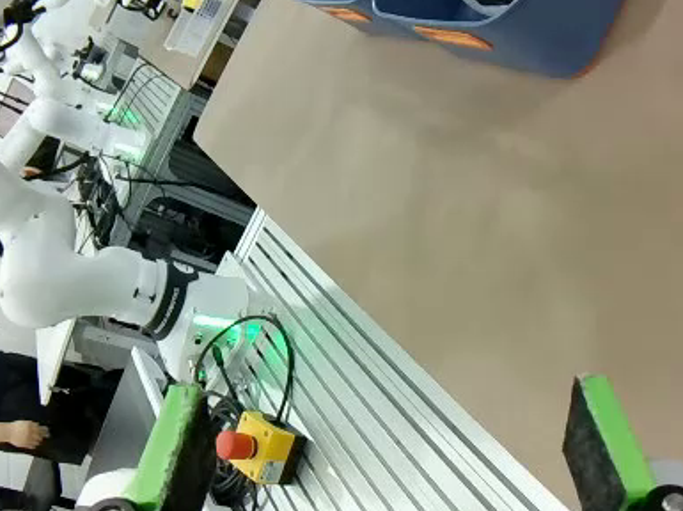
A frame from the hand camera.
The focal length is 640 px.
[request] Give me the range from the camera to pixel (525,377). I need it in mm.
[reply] 401
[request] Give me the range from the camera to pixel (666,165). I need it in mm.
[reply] 363
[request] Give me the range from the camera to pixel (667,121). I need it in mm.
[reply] 369
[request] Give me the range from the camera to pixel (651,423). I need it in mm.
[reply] 320
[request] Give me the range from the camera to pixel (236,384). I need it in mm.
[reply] 977
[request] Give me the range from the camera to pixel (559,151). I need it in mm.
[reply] 439
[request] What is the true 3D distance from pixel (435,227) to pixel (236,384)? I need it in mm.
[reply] 560
